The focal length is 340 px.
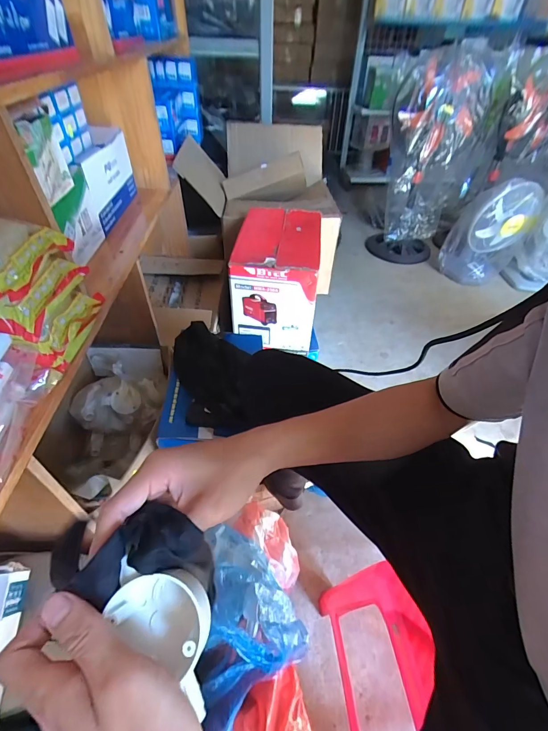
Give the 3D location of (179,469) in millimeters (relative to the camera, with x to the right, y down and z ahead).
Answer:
(-71, 78, 256)

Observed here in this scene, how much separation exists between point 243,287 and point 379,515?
64.0 centimetres

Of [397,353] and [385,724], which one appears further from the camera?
[397,353]

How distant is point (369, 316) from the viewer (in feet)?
5.356

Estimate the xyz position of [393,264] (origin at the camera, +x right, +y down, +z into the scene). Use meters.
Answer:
(0.684, -0.579, 1.953)

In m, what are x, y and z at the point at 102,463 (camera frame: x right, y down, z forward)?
(-0.427, 0.244, 0.854)

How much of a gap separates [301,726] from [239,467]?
23.27 inches

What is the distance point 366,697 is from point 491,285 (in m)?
1.861

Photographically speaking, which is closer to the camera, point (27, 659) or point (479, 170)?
point (27, 659)

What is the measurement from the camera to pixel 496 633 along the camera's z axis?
338 mm

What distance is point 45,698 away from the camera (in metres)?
0.179

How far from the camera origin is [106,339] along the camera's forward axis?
33.53 inches

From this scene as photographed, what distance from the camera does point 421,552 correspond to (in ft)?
1.333

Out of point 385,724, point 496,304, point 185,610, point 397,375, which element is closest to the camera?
point 185,610

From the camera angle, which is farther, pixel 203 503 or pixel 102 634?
pixel 203 503

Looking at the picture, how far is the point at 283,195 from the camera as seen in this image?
51.47 inches

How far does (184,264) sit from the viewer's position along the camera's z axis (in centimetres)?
127.1

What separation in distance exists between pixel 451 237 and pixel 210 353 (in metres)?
1.783

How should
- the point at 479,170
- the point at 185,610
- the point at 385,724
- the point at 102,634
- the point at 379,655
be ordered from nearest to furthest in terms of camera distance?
the point at 102,634, the point at 185,610, the point at 385,724, the point at 379,655, the point at 479,170

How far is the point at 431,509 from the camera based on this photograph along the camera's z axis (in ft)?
1.397

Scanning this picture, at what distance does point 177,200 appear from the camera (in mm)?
1115

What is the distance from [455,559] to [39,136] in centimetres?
78.3

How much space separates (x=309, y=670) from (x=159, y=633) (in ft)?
2.464
